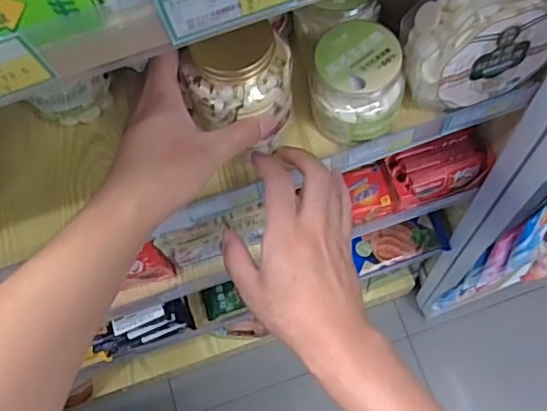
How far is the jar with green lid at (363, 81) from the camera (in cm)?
50.3
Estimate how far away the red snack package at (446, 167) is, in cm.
74.8
